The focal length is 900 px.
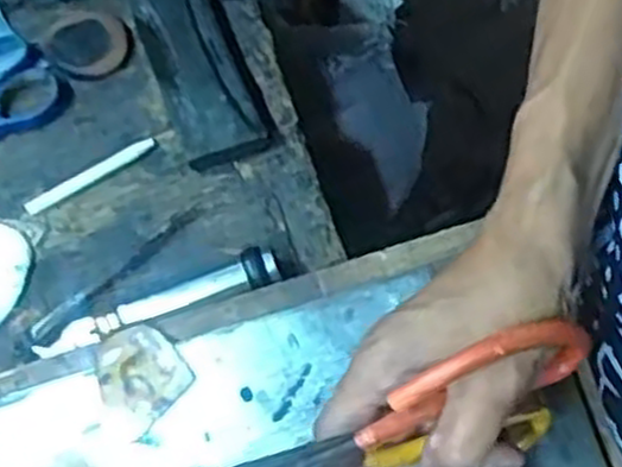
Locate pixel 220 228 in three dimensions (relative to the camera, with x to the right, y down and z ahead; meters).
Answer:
(-0.053, -0.003, 0.544)

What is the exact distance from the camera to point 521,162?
36.9 centimetres

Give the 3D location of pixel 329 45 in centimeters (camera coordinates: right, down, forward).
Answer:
(1.9, -18.0, 87.6)

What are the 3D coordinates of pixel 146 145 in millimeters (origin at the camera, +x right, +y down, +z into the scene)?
(-102, -55, 577)

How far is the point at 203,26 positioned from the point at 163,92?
5.1 cm

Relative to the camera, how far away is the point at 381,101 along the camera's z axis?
4.725 feet

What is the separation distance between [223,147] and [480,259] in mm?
242

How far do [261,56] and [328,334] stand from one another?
0.713 ft

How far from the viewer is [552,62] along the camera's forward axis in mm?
376

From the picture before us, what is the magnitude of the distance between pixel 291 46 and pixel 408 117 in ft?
2.317

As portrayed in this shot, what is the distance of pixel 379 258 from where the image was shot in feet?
1.603

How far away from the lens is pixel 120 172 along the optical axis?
22.53 inches

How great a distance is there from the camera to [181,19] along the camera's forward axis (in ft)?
1.967

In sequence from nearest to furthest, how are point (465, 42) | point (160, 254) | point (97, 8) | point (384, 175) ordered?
point (160, 254) < point (97, 8) < point (384, 175) < point (465, 42)

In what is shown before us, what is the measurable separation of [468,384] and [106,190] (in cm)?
30.5

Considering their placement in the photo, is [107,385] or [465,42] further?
[465,42]

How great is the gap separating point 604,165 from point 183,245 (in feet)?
0.864

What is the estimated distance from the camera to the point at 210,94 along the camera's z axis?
22.52 inches

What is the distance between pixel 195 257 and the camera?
53.8 cm

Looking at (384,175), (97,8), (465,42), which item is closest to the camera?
(97,8)

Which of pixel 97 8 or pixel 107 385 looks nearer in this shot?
pixel 107 385

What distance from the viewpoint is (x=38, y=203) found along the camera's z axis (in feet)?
1.855
